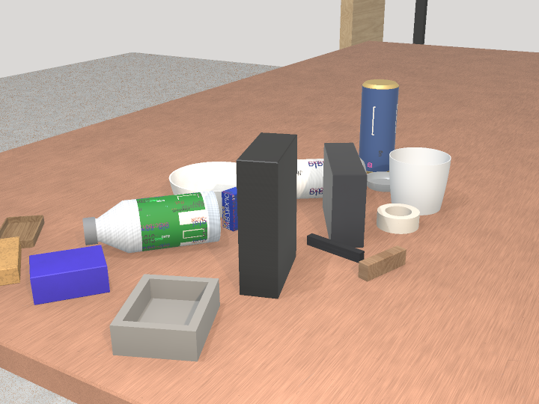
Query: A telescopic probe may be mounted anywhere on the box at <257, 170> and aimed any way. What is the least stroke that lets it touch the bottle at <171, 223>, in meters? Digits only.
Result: 0.05
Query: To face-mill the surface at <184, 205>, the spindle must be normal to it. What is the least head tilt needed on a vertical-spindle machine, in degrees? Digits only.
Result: 34
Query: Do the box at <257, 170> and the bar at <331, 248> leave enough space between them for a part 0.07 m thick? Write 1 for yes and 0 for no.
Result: 0
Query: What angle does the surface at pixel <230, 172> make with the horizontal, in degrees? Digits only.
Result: 76
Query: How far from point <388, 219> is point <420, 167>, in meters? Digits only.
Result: 0.08
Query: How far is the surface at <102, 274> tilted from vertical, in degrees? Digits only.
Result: 0
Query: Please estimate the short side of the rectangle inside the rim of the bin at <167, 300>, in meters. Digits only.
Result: 0.06
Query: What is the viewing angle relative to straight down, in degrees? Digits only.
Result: 68
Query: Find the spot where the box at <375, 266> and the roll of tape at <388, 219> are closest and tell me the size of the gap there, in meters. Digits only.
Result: 0.07
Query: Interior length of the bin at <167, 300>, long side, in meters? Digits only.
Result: 0.07
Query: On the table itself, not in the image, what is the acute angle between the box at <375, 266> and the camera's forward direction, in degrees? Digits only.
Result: 51
